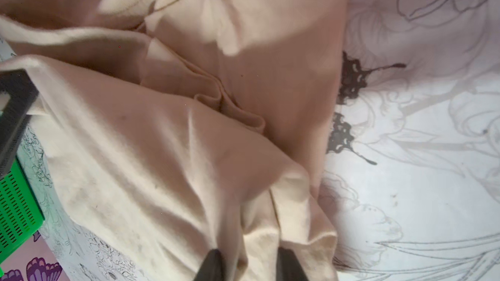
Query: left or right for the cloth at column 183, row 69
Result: left
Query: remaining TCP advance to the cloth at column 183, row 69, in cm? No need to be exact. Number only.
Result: 7
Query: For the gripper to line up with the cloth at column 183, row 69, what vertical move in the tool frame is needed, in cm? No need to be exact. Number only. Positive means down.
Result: -5
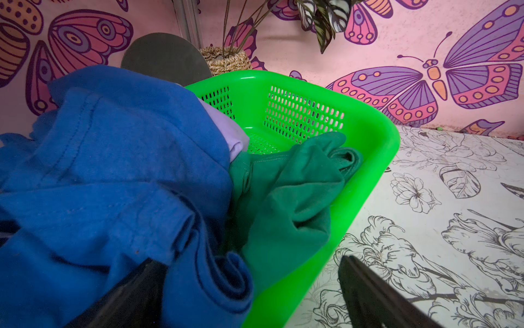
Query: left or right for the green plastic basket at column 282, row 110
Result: right
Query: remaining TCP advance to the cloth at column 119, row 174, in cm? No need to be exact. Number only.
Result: 3
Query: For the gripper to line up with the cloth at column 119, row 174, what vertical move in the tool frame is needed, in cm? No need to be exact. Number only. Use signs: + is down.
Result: -3
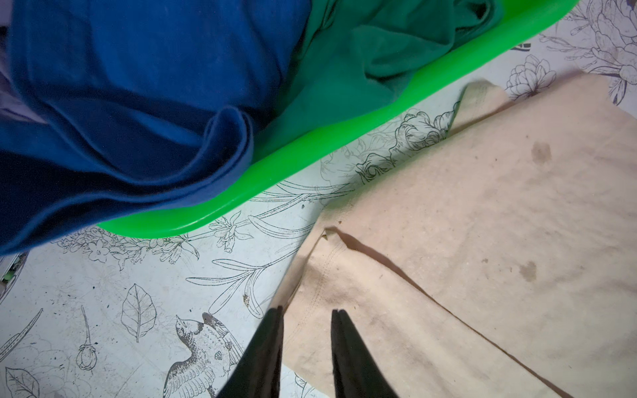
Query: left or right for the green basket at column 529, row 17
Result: right
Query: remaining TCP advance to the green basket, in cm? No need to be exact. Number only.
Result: 12
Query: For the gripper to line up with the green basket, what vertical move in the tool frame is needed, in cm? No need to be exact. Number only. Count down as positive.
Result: -12
